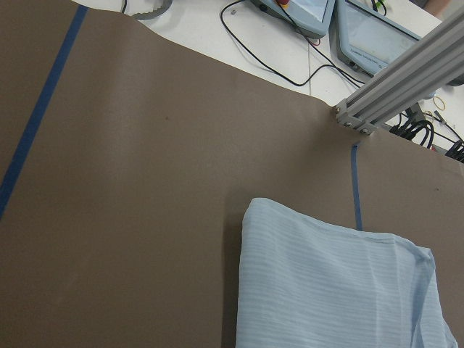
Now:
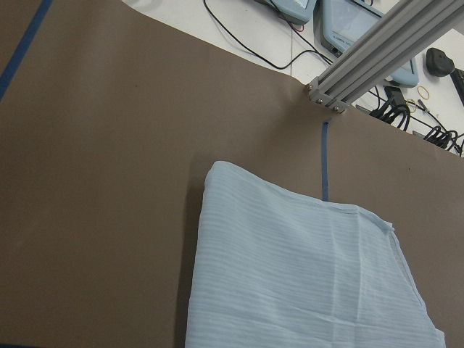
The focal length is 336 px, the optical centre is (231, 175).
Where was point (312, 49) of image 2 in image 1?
[330, 63]
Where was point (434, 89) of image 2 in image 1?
[449, 99]
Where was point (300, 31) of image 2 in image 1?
[317, 45]
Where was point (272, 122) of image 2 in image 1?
[304, 149]
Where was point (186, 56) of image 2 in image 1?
[214, 83]
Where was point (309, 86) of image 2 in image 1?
[336, 108]
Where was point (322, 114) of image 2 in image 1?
[350, 137]
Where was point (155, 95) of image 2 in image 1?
[186, 128]
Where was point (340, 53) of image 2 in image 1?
[358, 67]
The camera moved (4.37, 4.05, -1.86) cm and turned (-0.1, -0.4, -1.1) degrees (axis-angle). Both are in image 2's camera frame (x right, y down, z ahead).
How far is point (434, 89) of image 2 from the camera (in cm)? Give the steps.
Same point in image 1: (449, 99)
Lens distortion: small
With the camera's turn undone = (449, 99) rotated by (0.1, 0.4, 1.1) degrees = (454, 102)
Shift in x = 454 - 434 = 20 px
Pixels from centre = 454 - 231 = 223 px
Depth = (focal length × move right - pixels from centre × move ahead) / shift = (336 × 4.37 - 223 × (-1.86)) / 20 = (1468.32 - (-414.78)) / 20 = 1883.1 / 20 = 94.2 cm
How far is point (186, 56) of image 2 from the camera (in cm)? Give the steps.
Same point in image 1: (214, 83)
Lens distortion: small
With the camera's turn undone = (214, 83) rotated by (0.1, 0.4, 1.1) degrees = (218, 82)
Shift in x = 218 - 186 = 32 px
Pixels from centre = 218 - 231 = -13 px
Depth = (focal length × move right - pixels from centre × move ahead) / shift = (336 × 4.37 - (-13) × (-1.86)) / 32 = (1468.32 - 24.18) / 32 = 1444.14 / 32 = 45.1 cm
